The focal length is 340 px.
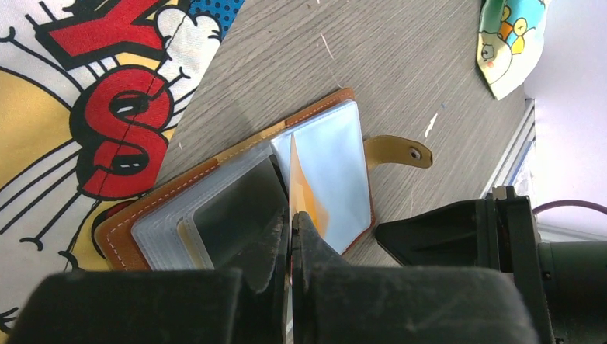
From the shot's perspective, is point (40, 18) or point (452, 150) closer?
point (40, 18)

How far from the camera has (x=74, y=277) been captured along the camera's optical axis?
0.109 feet

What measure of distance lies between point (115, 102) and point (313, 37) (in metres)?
0.113

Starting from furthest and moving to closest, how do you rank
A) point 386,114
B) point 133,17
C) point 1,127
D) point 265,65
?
point 386,114 > point 265,65 > point 133,17 > point 1,127

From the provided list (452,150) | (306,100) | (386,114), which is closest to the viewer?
(306,100)

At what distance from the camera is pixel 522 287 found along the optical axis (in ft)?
0.500

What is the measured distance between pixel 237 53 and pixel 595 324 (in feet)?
0.638

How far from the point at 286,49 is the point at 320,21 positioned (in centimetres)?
3.1

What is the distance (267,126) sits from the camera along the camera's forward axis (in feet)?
0.562

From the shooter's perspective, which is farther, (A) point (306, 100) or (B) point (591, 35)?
(B) point (591, 35)

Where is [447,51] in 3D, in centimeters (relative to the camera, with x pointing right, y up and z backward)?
(13.0, 10.9, -30.6)

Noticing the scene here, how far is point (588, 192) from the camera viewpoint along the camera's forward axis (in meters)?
0.580

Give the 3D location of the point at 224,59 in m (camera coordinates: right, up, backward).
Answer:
(-0.035, 0.051, -0.149)

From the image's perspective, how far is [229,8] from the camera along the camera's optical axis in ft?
0.436

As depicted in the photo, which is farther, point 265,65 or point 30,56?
point 265,65

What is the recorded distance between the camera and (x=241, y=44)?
0.154m

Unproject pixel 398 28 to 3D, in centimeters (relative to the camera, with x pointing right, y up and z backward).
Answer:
(6.9, 10.5, -24.6)

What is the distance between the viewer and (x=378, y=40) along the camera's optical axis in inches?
9.06

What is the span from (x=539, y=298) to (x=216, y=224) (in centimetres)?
14.2

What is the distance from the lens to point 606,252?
15.5 centimetres

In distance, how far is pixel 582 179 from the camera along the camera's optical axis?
57.4 centimetres

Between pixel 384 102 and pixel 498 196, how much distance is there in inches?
4.00
